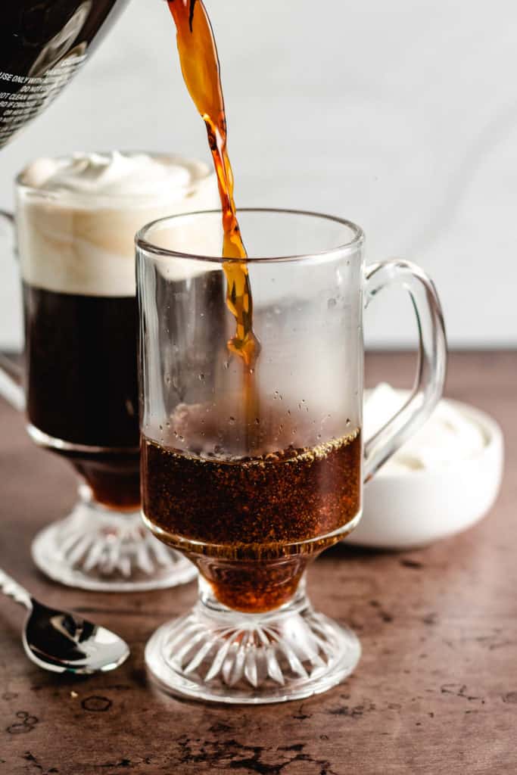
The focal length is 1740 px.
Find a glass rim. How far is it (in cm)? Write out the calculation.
Position in the image: (253, 259)
Edge pixels: (135, 239), (362, 236)
Span in pixels = sqrt((362 - 135)**2 + (239 - 236)**2) = 227 px
Real span ~ 7.0 cm
Depth = focal length * real span / span in pixels = 1740 * 7.0 / 227 = 53.7 cm
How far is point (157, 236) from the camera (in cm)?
54.9
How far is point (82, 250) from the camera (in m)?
0.597
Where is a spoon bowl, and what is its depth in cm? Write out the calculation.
Position in the image: (70, 642)
Edge pixels: (24, 628), (126, 658)
Span in pixels = sqrt((126 - 24)**2 + (658 - 628)**2) = 106 px
Real span ~ 3.5 cm
Depth = focal length * real span / span in pixels = 1740 * 3.5 / 106 = 57.5 cm
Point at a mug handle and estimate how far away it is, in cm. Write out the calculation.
Position in the image: (425, 359)
Edge pixels: (367, 480), (415, 265)
Span in pixels = sqrt((415 - 367)**2 + (480 - 265)**2) = 220 px
Real span ~ 7.3 cm
Depth = focal length * real span / span in pixels = 1740 * 7.3 / 220 = 57.7 cm
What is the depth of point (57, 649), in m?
0.569
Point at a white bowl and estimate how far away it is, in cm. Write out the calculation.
Position in the image: (433, 495)
Edge pixels: (351, 543), (502, 450)
Span in pixels = sqrt((502 - 351)**2 + (543 - 450)**2) = 177 px
Real span ~ 6.5 cm
Depth = focal length * real span / span in pixels = 1740 * 6.5 / 177 = 63.9 cm
